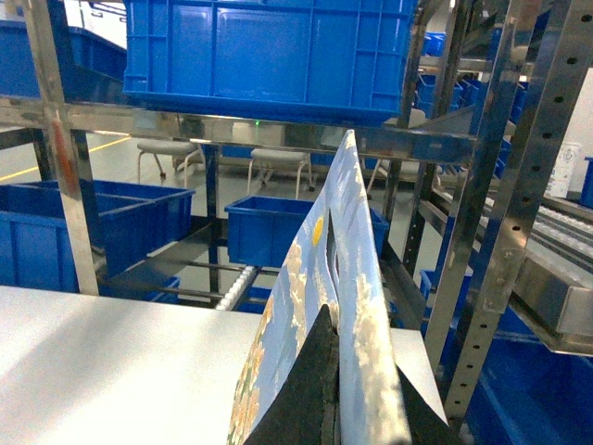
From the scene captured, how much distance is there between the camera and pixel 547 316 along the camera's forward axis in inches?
21.10

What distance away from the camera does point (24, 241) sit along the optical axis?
0.741 metres

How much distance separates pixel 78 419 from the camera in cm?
45.9

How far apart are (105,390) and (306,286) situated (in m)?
0.493

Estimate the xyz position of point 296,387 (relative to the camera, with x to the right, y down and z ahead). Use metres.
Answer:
(-0.002, 0.029, 0.069)

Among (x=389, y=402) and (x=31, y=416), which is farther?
(x=31, y=416)

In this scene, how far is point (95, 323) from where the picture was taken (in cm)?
62.4

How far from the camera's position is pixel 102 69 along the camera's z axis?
87.5 cm

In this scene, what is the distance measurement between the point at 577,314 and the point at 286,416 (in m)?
0.584

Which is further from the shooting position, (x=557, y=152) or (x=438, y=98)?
(x=438, y=98)

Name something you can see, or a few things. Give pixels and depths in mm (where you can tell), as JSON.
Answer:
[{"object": "flower gift bag", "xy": [320, 306]}, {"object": "table", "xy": [103, 362], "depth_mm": 546}]

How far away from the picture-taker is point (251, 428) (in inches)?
6.15

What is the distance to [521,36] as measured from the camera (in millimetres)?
471

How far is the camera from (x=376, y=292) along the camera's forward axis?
78mm

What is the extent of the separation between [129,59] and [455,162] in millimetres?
494

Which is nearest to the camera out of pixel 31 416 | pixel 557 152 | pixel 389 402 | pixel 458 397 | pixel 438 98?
pixel 389 402

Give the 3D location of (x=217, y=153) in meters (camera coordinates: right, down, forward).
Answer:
(-0.313, -0.270, 1.292)

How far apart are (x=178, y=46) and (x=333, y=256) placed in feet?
1.697
